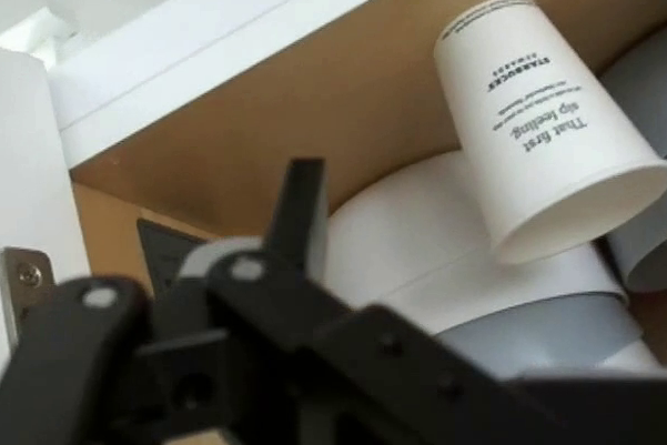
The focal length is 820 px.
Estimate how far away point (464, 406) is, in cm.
8.3
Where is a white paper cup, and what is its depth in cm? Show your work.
Position in the image: (552, 134)
Edges: (462, 150), (609, 93)
Apparent size = √((609 − 462)² + (150 − 93)²) = 158 px
Actual size ≈ 6.5 cm
Distance = focal length × actual size ÷ apparent size = 820 × 6.5 ÷ 158 = 33.7 cm
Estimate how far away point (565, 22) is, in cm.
40.6
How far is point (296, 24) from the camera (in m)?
0.338
